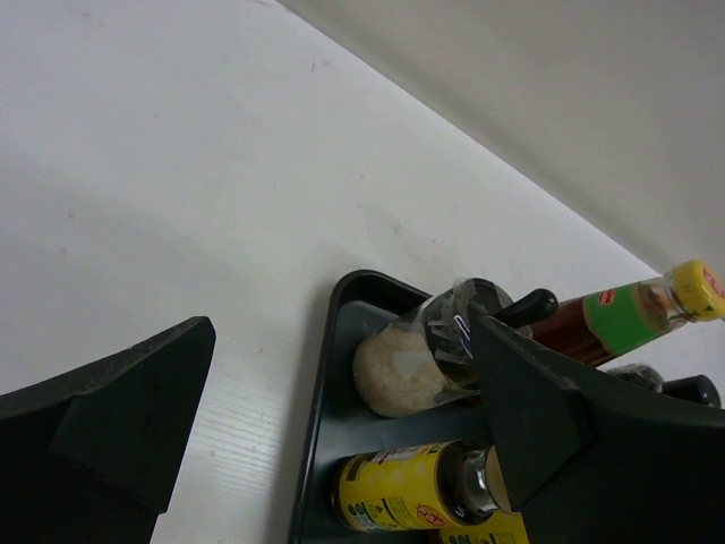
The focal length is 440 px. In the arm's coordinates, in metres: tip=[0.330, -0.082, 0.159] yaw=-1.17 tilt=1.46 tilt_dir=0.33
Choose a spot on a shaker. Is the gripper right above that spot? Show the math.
Shaker: pixel (414, 363)
Going straight down, the gripper lands at: (212, 419)
Error right in the picture ≈ 0.094 m
Error up in the picture ≈ 0.030 m
Picture right, in the arm's axes = (cos(yaw), sin(yaw)) = (cos(-1.17), sin(-1.17)) = (0.390, -0.921)
Picture up, in the arm's axes = (-sin(yaw), cos(yaw)) = (0.921, 0.390)
Move = error right × picture right + error up × picture up = 0.094 × (0.390, -0.921) + 0.030 × (0.921, 0.390) = (0.064, -0.075) m
New position = tip + move = (0.330, -0.082) + (0.064, -0.075) = (0.394, -0.157) m
Length of the move = √(0.064² + (-0.075)²) = 0.099 m
Lined up (within 0.02 m)? 0.099 ≥ 0.02, so no
